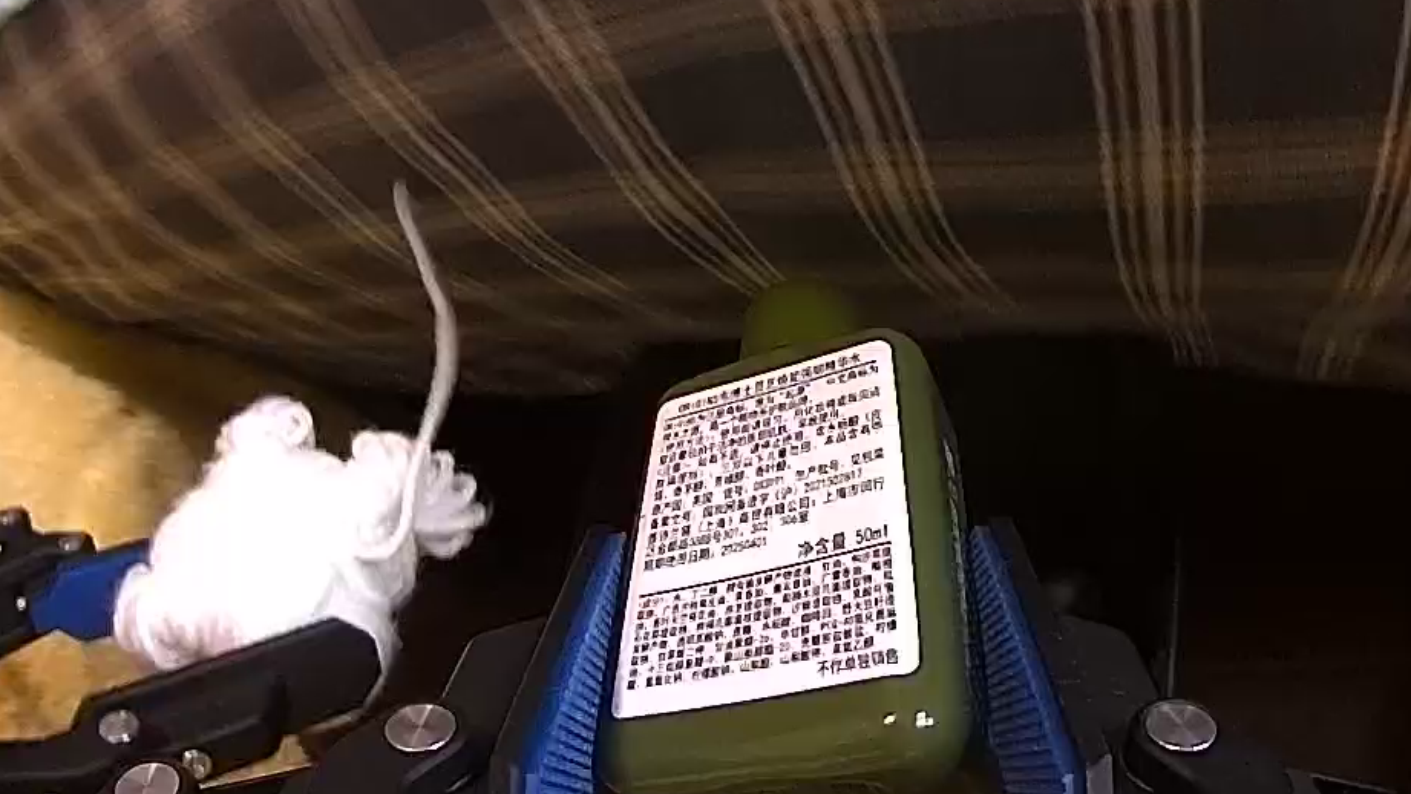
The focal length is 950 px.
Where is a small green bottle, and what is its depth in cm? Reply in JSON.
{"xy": [795, 583], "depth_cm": 10.0}
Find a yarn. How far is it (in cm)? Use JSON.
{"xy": [287, 540], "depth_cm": 14.7}
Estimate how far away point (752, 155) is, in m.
0.144
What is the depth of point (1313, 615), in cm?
34.6
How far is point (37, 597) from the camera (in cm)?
13.7
